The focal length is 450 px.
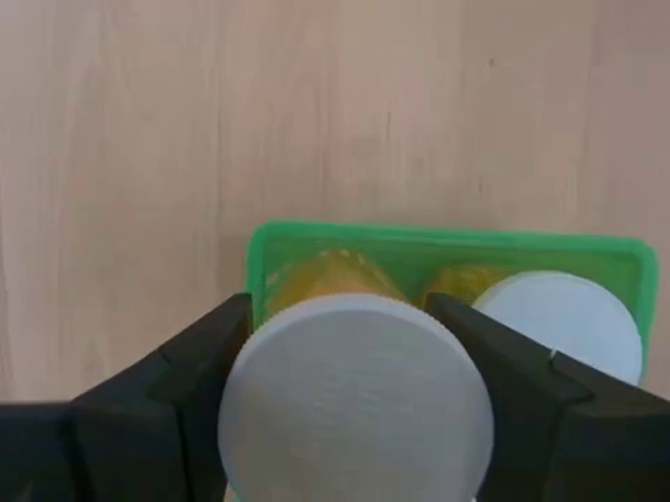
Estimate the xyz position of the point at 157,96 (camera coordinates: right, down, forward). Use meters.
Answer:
(-0.071, -0.061, 0.174)

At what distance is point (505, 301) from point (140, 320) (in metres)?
0.143

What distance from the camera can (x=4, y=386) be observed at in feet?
0.612

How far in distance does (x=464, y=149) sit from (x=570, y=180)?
0.043 m

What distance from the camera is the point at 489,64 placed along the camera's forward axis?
0.179 metres

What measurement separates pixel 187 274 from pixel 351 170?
0.079 meters

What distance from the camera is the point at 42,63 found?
17.1cm

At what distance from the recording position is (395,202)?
0.603ft

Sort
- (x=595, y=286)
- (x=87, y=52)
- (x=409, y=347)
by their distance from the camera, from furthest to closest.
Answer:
1. (x=87, y=52)
2. (x=595, y=286)
3. (x=409, y=347)

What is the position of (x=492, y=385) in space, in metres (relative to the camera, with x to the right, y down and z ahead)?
(0.025, 0.022, 0.076)

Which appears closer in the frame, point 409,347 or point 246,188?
point 409,347

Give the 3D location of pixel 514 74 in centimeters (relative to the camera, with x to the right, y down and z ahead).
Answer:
(6.8, -6.7, 17.9)

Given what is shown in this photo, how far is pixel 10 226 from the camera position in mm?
178

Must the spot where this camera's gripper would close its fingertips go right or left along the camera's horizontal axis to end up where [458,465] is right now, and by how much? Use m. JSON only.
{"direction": "right", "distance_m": 0.021}

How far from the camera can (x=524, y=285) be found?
123 millimetres

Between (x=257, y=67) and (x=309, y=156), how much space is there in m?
0.040

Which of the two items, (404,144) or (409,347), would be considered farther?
(404,144)

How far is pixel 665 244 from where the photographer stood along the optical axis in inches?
7.48

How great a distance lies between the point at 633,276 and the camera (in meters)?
0.189

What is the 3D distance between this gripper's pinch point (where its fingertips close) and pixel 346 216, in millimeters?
81

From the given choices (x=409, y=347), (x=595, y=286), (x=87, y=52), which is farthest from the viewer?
(x=87, y=52)

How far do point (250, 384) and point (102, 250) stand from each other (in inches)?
5.38

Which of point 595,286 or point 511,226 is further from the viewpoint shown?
point 511,226

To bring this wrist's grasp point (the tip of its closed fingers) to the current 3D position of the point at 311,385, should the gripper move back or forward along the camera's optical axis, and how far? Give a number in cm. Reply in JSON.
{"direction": "back", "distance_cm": 3.4}

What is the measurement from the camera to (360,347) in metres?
0.075

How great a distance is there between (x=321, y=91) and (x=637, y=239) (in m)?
0.137

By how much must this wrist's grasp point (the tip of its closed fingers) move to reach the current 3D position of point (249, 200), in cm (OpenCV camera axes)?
(-3.5, -3.9, 7.2)
